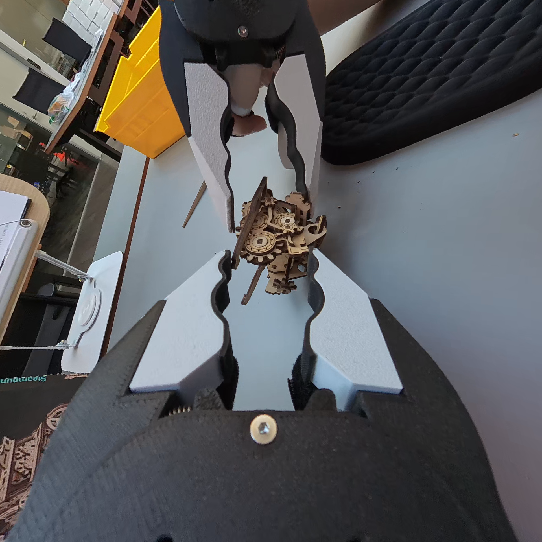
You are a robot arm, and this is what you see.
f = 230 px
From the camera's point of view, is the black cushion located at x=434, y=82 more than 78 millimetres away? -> yes
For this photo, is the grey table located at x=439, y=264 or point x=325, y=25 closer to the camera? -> the grey table located at x=439, y=264
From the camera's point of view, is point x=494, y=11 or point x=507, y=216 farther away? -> point x=494, y=11
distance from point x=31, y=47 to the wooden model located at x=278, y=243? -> 6405 millimetres
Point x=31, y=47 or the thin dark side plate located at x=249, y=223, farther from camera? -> point x=31, y=47
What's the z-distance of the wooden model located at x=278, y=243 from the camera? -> 148 millimetres
